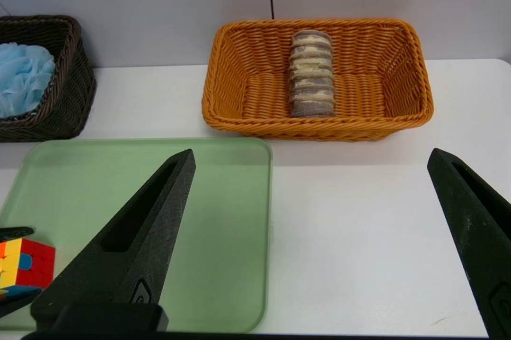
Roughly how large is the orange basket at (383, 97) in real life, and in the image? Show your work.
Actual span ≈ 29.6 cm
Edges: (206, 80), (427, 80)
Apparent span = 427 − 206 = 221 px
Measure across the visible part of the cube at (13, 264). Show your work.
Actual span ≈ 6.3 cm
Edges: (8, 240), (20, 293)
Apparent span = √((20 − 8)² + (293 − 240)²) = 54 px
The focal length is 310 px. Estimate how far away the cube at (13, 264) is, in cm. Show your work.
Distance = focal length × actual span / apparent span = 310 × 6.3 / 54 = 36.2 cm
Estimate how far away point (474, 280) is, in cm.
8.7
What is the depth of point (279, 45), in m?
0.49
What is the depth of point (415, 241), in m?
0.39
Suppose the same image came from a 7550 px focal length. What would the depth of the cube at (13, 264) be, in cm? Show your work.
Distance = focal length × actual span / apparent span = 7550 × 6.3 / 54 = 880.8 cm
